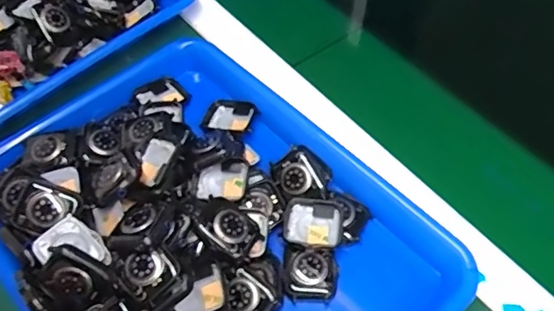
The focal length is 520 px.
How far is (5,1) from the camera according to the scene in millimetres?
515

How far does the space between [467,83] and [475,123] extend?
0.293 feet

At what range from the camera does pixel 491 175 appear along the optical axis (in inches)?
43.12

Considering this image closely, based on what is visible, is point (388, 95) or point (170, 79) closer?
point (170, 79)

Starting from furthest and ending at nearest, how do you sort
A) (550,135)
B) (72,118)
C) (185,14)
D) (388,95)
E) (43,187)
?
1. (388,95)
2. (550,135)
3. (185,14)
4. (72,118)
5. (43,187)

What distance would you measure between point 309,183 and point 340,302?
89 millimetres

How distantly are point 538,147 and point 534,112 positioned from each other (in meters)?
0.07

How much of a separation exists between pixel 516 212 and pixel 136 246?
940 mm

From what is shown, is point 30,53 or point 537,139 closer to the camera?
point 30,53

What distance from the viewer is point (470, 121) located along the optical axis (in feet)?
3.59

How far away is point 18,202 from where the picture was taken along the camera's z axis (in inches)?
14.23

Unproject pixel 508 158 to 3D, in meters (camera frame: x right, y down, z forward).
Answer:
(0.474, 0.007, 1.071)

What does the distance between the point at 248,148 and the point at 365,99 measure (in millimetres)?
731

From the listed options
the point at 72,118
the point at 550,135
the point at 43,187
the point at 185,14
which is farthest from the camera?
the point at 550,135

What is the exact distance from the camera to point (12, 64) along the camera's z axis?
1.517ft

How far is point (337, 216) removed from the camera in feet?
1.27

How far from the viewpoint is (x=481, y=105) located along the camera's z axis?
106.8cm

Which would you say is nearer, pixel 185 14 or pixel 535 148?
pixel 185 14

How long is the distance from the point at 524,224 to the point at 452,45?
1.287 ft

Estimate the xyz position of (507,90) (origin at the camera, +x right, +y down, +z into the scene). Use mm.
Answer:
(455, -128, 1030)

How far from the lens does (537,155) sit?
1036mm

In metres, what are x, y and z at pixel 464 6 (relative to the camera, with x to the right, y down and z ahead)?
(0.355, -0.282, 0.988)

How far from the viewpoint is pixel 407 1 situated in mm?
992
